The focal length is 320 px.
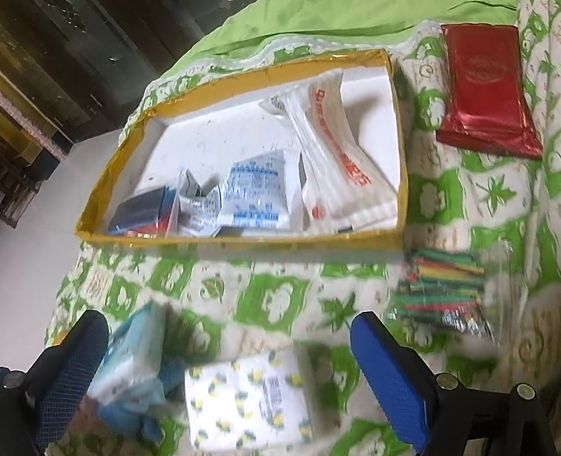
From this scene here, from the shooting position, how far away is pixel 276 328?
19.3cm

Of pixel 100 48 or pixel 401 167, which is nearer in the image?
pixel 401 167

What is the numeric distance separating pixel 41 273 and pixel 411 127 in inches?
71.64

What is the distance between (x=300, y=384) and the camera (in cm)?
14.7

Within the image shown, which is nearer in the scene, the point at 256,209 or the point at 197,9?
the point at 256,209

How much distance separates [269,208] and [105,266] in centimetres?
19.6

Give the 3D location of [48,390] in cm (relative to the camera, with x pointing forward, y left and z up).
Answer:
(5.6, 5.6, -4.2)

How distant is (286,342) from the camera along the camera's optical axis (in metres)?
0.185

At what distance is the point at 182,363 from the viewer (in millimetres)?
186

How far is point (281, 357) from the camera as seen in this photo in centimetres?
15.7

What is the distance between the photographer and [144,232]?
0.824ft

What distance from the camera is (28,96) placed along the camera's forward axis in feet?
5.949

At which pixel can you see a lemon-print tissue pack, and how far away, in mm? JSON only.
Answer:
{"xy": [249, 399], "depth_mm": 149}

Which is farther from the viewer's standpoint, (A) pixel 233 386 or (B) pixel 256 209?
(B) pixel 256 209

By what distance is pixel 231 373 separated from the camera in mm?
161

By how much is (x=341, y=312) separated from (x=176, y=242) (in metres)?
0.114

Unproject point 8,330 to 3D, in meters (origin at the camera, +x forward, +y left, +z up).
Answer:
(1.247, 1.521, -0.610)

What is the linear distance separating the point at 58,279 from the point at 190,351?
1438 millimetres
